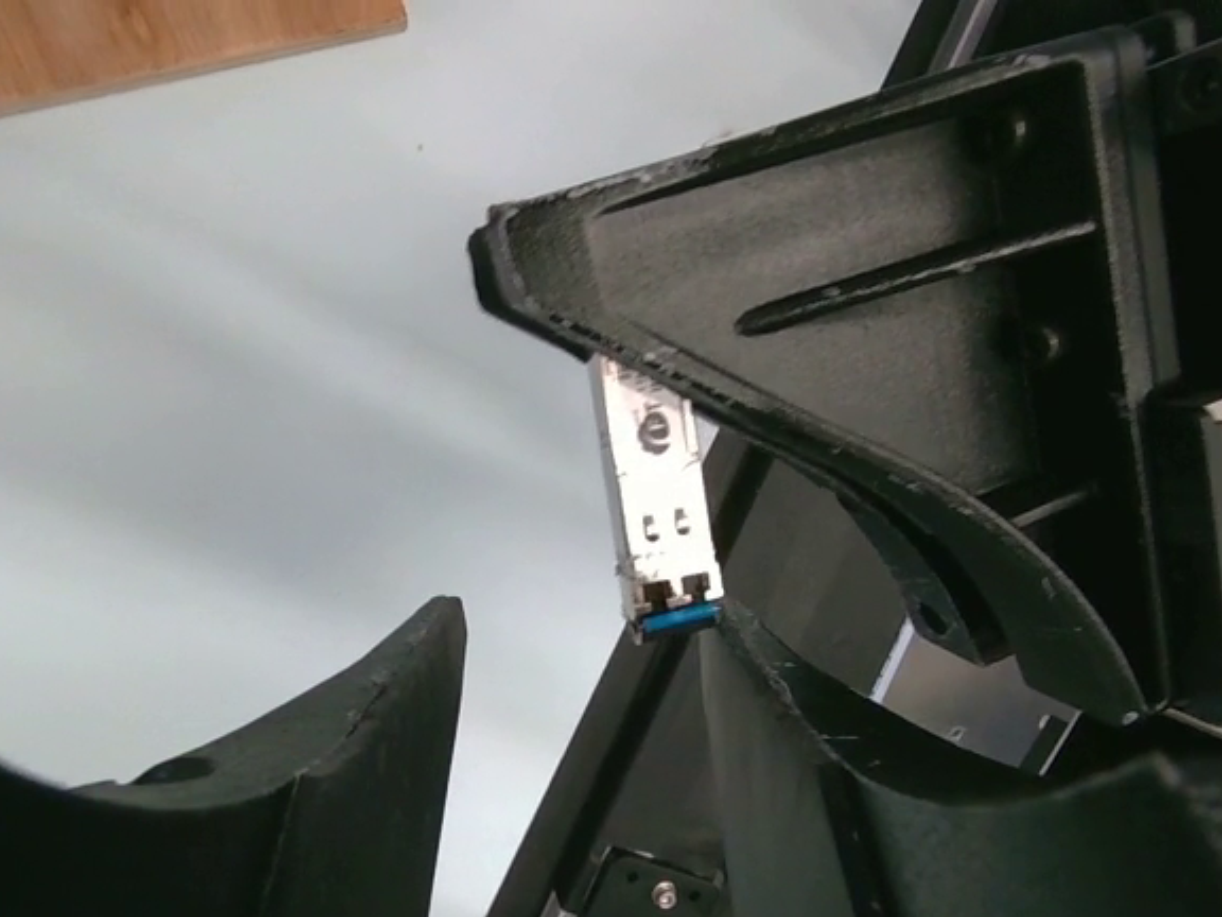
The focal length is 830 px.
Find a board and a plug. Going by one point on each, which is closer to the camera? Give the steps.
Board: at (119, 43), depth ≈ 33.1 cm
Plug: at (652, 478), depth ≈ 12.4 cm
Compare the depths: 12.4 < 33.1
Answer: plug
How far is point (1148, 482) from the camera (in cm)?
12.3
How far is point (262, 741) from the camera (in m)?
0.084
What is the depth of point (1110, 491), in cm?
12.7
